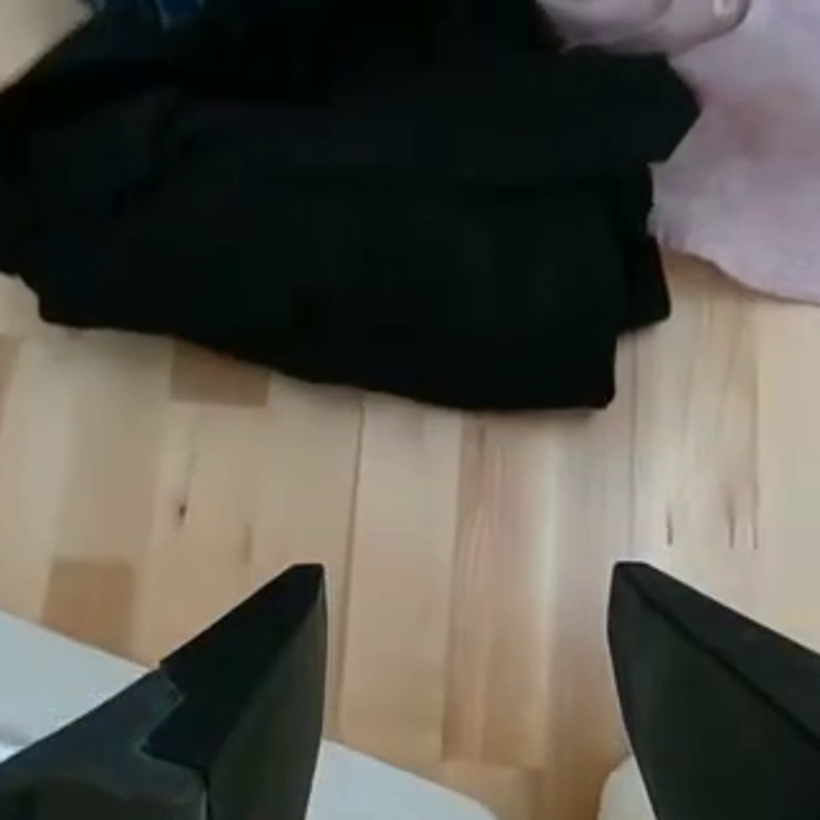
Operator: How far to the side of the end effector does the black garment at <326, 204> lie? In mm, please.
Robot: left 33 millimeters
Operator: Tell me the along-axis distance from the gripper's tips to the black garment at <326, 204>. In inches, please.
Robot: 8.9 inches
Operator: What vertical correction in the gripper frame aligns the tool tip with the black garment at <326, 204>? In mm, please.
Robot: up 38 millimeters
